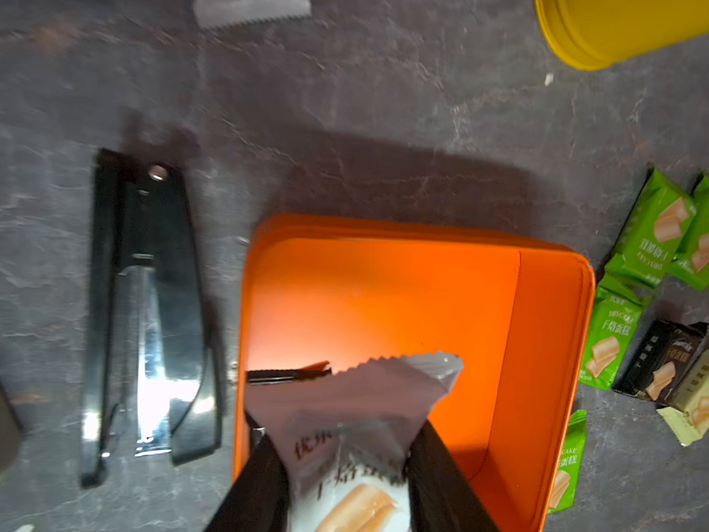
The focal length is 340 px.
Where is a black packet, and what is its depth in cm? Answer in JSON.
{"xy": [671, 342], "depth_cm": 26.9}
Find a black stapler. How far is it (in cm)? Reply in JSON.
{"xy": [144, 273], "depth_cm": 15.7}
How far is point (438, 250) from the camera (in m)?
0.219
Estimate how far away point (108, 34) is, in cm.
15.8
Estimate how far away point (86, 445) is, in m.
0.153
